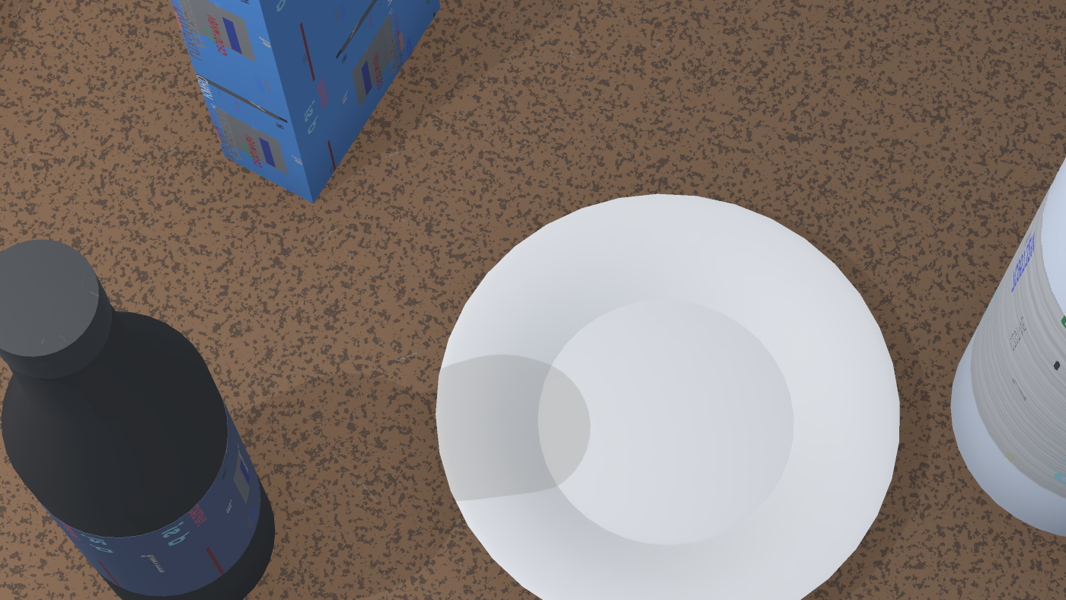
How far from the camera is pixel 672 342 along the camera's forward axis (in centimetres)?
77.8

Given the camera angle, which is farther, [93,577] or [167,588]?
[93,577]

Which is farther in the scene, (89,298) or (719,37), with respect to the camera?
(719,37)

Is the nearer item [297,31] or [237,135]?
[297,31]

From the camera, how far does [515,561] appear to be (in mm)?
739

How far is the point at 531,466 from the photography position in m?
0.760

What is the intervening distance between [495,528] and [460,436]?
33mm

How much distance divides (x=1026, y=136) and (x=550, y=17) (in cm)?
17.6

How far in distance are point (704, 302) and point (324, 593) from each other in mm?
163

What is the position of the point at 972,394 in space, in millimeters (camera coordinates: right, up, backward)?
(142, -31, -734)

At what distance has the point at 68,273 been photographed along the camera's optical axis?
546 mm

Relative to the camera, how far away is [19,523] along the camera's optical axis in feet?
2.502

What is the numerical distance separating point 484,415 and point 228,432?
0.130 metres

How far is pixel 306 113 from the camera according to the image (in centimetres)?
74.5

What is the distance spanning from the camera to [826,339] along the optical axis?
0.769 meters

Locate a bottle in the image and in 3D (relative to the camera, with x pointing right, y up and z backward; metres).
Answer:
(126, 436), at (-0.107, -0.036, -0.598)

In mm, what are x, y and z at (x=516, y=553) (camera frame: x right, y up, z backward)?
(-5, -83, -741)

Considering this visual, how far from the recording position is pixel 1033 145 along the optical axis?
2.644 feet
